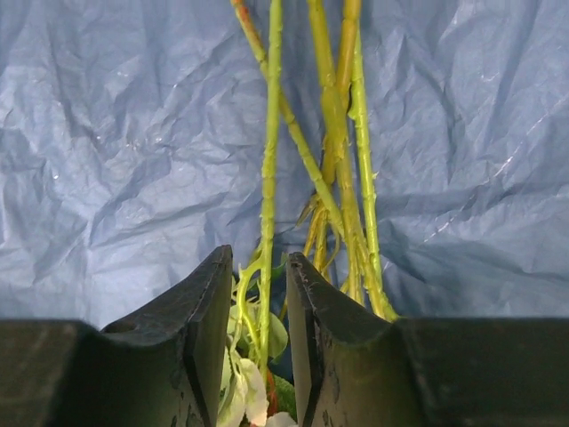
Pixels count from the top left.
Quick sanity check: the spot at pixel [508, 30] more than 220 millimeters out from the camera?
No
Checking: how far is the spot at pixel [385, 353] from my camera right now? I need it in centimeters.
Approx. 4.1 centimeters
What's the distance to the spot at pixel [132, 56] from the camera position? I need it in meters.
Approx. 0.167 meters
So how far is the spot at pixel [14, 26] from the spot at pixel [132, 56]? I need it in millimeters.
Approx. 53 millimeters
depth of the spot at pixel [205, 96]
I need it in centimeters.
Approx. 17.1 centimeters
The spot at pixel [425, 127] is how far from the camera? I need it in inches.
Approx. 6.2 inches
